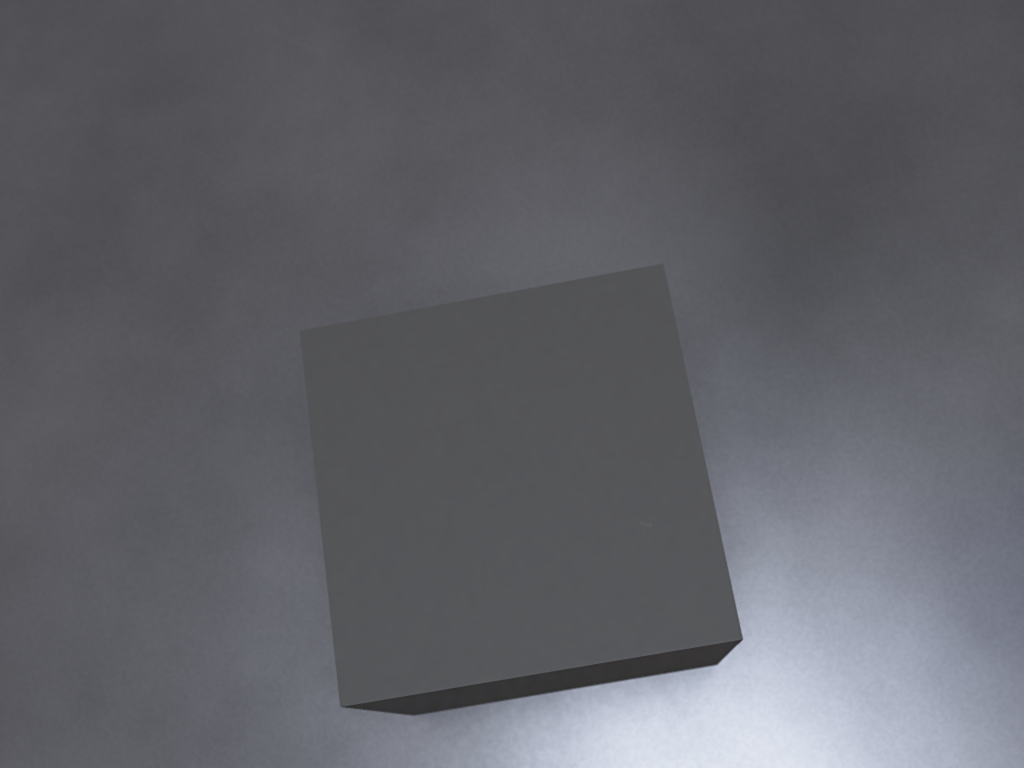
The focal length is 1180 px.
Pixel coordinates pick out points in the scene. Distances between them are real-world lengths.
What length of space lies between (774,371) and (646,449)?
74mm

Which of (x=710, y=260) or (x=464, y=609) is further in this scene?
(x=710, y=260)

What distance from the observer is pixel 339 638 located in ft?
0.592

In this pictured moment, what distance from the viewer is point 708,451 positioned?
0.245 m

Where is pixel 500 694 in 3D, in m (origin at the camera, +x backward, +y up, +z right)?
(-0.212, -0.056, -0.002)

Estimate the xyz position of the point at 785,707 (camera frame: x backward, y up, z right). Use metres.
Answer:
(-0.229, -0.063, 0.053)

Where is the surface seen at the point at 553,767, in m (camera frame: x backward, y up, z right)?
(-0.230, -0.075, 0.008)

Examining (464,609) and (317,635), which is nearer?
(464,609)

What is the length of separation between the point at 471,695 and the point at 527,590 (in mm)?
32

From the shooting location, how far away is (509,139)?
271mm

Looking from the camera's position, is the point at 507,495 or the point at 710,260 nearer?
the point at 507,495

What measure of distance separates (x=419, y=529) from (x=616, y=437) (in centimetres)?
3.4

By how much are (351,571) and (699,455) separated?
0.187 feet

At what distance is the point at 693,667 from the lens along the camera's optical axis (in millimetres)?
227

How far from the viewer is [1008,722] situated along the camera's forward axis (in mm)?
224

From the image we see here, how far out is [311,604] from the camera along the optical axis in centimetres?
24.4

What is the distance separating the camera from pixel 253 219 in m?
0.271

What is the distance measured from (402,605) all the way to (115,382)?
0.375 feet

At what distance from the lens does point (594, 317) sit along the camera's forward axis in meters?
0.191

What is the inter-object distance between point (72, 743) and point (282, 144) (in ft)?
0.456

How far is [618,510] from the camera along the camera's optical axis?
0.596 feet
